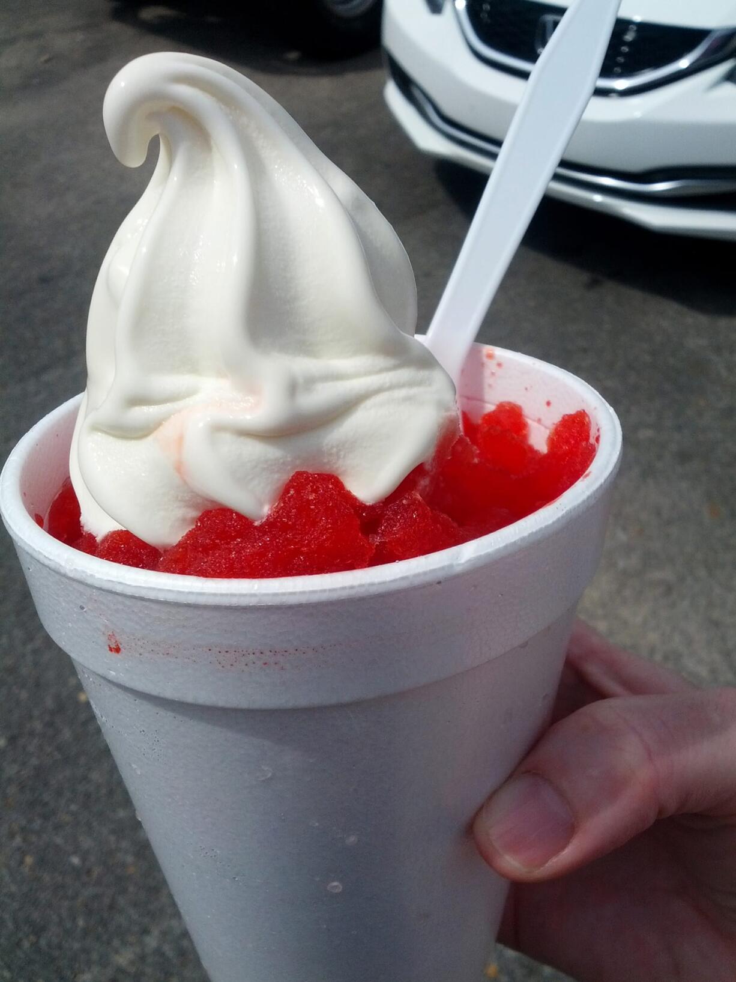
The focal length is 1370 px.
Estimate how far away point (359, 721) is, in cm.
20.8
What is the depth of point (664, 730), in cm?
25.2
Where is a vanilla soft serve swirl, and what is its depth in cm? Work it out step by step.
Position in the image: (244, 316)
Edge pixels: (212, 61), (263, 513)
Apparent span = √((263 − 212)² + (513 − 61)²) = 455 px
Real span ≈ 7.6 cm
Distance from the camera = focal length × real span / apparent span = 1370 × 7.6 / 455 = 22.9 cm
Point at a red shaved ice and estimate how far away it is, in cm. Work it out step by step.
Position in the image: (352, 524)
Edge pixels: (54, 536), (592, 457)
Apparent span = √((592 − 54)² + (536 − 457)²) = 544 px
Real span ≈ 8.8 cm
Distance from the camera = focal length × real span / apparent span = 1370 × 8.8 / 544 = 22.2 cm
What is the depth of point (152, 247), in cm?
22.9
